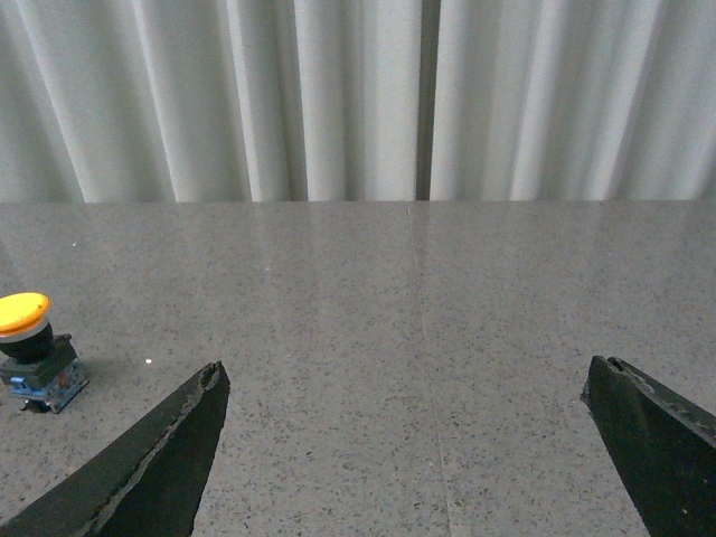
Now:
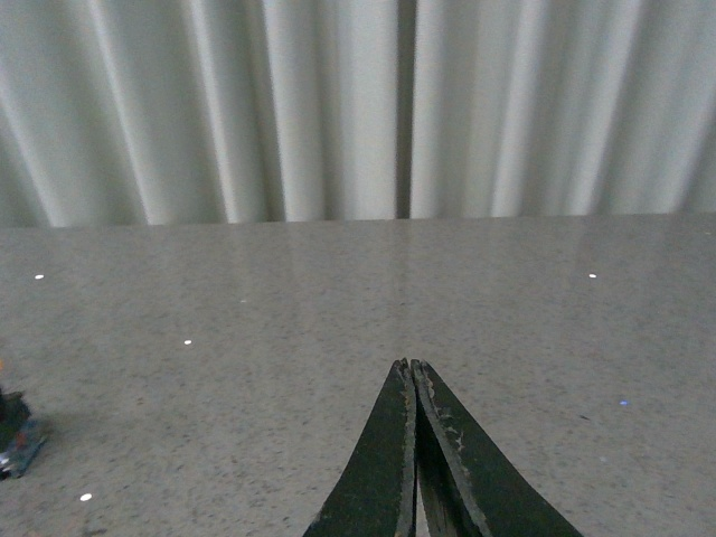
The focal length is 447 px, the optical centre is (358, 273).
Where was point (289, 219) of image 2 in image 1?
[311, 199]
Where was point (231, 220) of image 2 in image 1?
[255, 199]
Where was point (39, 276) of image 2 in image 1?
[75, 244]
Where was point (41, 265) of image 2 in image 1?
[76, 235]
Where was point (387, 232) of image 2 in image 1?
[407, 211]
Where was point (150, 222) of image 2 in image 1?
[178, 199]
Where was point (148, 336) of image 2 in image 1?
[177, 296]
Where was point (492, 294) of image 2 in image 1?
[510, 268]
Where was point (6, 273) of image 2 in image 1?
[43, 241]
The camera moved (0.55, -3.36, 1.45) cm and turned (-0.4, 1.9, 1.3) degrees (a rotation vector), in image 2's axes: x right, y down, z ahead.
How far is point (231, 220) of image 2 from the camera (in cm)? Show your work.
In image 1: (255, 199)
Lens distortion: small
With the camera's turn undone = (255, 199) rotated by (0.4, -1.9, -1.3) degrees = (237, 198)
Disparity in y = 198 - 220 = -22 px
Pixels from centre = 198 - 273 = -75 px
Depth = (focal length * move down - pixels from centre * move ahead) / disparity = (447 * (-3.36) - (-75) * 1.45) / (-22) = (-1501.92 - (-108.75)) / (-22) = -1393.17 / (-22) = 63.3 cm
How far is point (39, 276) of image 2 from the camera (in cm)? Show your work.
In image 1: (75, 244)
Lens distortion: small
With the camera's turn undone = (75, 244) rotated by (0.4, -1.9, -1.3) degrees = (53, 247)
Disparity in y = 247 - 276 = -29 px
Pixels from centre = 247 - 273 = -26 px
Depth = (focal length * move down - pixels from centre * move ahead) / disparity = (447 * (-3.36) - (-26) * 1.45) / (-29) = (-1501.92 - (-37.7)) / (-29) = -1464.22 / (-29) = 50.5 cm
